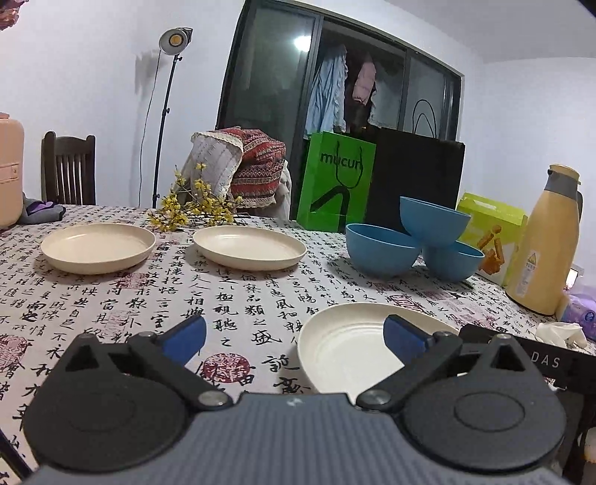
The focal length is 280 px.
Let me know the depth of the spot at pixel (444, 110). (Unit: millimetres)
2441 mm
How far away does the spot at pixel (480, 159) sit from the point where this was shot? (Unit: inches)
100.8 in
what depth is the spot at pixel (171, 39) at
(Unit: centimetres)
124.8 cm
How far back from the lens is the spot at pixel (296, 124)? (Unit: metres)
2.126 m
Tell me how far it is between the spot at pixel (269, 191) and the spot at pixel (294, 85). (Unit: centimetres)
133.5 cm
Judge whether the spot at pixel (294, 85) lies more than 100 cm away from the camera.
Yes
